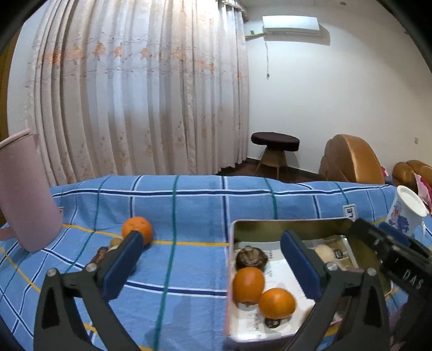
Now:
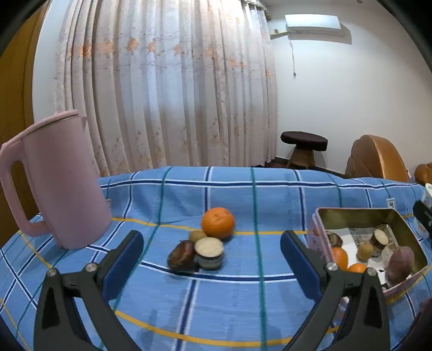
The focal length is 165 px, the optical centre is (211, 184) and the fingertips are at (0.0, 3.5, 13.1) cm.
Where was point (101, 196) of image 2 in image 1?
[53, 204]
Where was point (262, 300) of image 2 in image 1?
[161, 310]
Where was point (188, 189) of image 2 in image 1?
[117, 198]
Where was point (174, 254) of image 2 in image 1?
[93, 259]
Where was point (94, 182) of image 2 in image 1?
[46, 192]
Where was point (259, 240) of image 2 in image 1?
[174, 251]
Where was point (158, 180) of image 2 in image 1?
[95, 190]
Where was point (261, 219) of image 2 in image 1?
[180, 229]
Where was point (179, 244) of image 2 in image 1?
[98, 250]
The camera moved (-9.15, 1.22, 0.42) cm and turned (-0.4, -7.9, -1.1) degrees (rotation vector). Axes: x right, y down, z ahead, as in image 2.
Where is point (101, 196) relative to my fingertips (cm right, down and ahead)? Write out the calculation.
In image 1: (53, 204)
Lens distortion: too large to triangulate
Depth ≈ 25.4 cm
Right of the camera ≈ -20.1 cm
Down from the camera ≈ 2.2 cm
Offset = (right, down, depth) − fingertips = (-20.1, 2.2, 25.4) − (0.0, 3.5, 13.1) = (-20.1, -1.3, 12.3) cm
Between the fingers? no
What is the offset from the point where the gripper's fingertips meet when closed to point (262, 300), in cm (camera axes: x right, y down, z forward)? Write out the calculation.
In image 1: (161, 310)
Lens distortion: too large to triangulate
Depth ≈ 13.8 cm
Right of the camera ≈ 5.4 cm
Down from the camera ≈ 12.3 cm
Offset = (right, down, depth) − fingertips = (5.4, 12.3, 13.8) − (0.0, 3.5, 13.1) = (5.4, 8.8, 0.7) cm
Between the fingers? no
